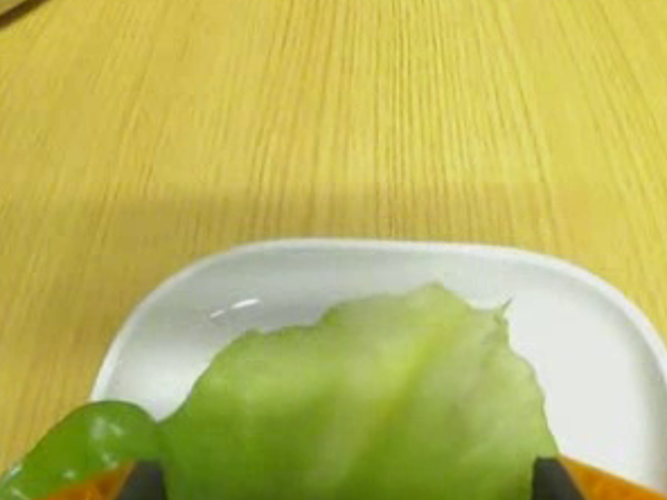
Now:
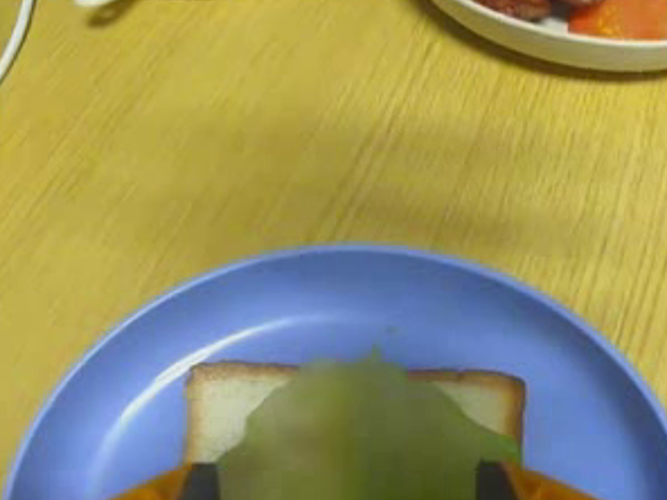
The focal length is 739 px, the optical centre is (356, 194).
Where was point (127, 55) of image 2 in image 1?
out of view
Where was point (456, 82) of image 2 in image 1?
out of view
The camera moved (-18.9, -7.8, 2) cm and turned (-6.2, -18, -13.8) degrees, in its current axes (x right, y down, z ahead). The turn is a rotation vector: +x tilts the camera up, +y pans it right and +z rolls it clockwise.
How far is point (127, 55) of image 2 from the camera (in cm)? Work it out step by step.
Same point in image 1: out of view, so can't triangulate
Depth ≈ 34.4 cm
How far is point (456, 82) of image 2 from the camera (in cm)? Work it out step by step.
Same point in image 1: out of view, so can't triangulate
Depth ≈ 30.6 cm
